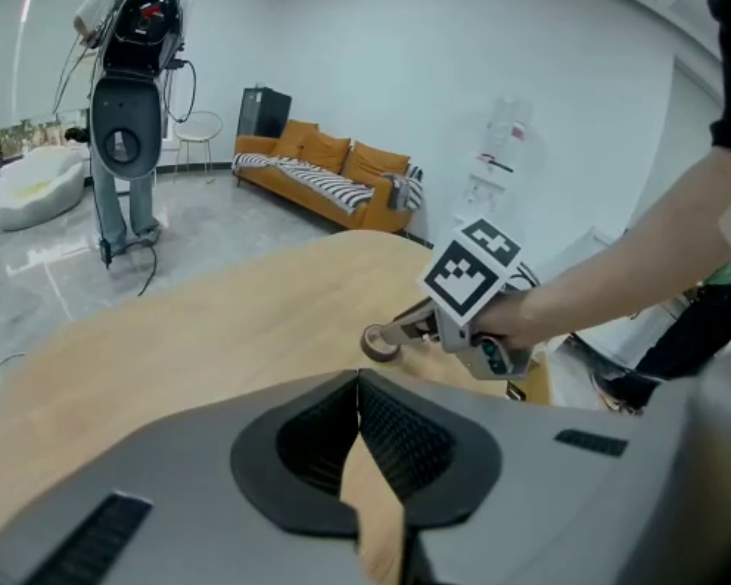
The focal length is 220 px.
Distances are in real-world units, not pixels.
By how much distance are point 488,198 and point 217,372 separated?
154.1cm

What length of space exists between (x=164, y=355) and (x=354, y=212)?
1.276 metres

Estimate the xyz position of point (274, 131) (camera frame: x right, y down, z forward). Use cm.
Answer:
(-99.1, -174.2, 195.6)

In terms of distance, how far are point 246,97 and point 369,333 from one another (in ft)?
9.074

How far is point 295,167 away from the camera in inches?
62.79

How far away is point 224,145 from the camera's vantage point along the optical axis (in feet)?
6.901

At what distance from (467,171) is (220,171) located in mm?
2778

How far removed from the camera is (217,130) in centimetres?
186.9

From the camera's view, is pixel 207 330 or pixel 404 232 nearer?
pixel 207 330

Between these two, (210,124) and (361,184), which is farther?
(210,124)

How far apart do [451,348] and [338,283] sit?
257 millimetres

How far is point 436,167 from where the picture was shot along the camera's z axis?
155.9 cm

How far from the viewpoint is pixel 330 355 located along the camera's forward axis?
0.293 meters

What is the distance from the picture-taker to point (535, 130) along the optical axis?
3.601 ft

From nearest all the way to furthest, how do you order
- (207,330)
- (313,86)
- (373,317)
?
1. (207,330)
2. (373,317)
3. (313,86)

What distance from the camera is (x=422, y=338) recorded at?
0.262 meters

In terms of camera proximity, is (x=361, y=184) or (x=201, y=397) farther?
(x=361, y=184)

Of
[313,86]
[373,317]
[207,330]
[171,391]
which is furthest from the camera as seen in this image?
[313,86]

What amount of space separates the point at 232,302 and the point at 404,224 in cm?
167.3

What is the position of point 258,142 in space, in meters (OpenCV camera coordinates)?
(-1.058, -1.470, 1.770)

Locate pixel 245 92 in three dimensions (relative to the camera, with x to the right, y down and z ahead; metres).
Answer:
(-1.272, -2.095, 1.619)

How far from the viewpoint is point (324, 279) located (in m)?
0.418

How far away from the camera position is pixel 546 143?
3.626 ft
